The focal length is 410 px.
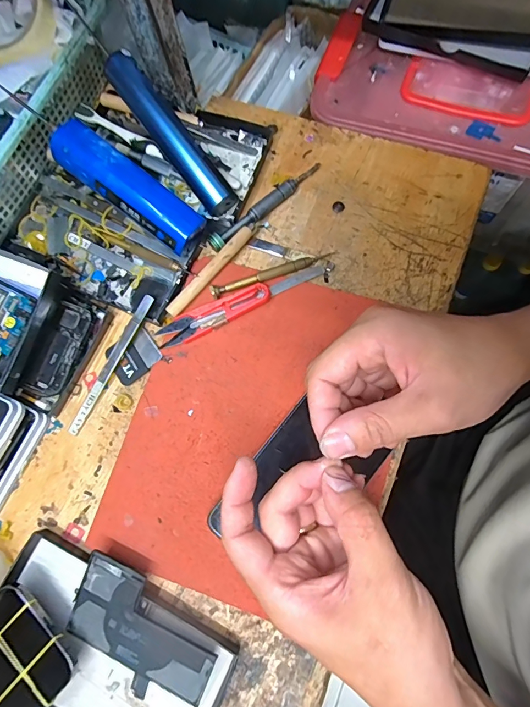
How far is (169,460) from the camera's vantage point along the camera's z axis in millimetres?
322

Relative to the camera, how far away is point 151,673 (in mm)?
280

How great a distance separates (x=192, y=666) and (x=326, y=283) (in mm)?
301

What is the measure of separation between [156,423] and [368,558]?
196mm

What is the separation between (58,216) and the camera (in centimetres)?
37.8

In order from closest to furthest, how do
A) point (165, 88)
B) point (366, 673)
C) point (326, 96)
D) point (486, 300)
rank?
point (366, 673), point (165, 88), point (326, 96), point (486, 300)

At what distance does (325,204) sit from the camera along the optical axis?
0.372 m

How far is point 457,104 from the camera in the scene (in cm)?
41.9

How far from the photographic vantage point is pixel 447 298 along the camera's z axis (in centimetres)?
34.0

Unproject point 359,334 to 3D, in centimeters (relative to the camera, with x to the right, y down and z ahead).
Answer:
(5.1, -1.0, 21.9)

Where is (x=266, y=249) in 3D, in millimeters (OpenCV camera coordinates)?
(2, -94, 367)

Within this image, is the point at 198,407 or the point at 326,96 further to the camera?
the point at 326,96

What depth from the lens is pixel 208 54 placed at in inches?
21.42

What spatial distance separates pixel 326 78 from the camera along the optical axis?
441mm

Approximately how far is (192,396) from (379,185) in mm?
252

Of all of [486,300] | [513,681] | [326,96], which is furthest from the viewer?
[486,300]

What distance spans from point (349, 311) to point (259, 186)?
0.149m

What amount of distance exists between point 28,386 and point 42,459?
0.199ft

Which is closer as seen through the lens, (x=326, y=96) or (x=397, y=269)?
(x=397, y=269)

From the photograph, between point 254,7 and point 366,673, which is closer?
point 366,673

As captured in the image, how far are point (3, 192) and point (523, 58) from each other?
1.670 ft

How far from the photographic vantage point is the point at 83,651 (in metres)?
0.288

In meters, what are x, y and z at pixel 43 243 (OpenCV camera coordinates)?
(-0.202, -0.100, 0.370)
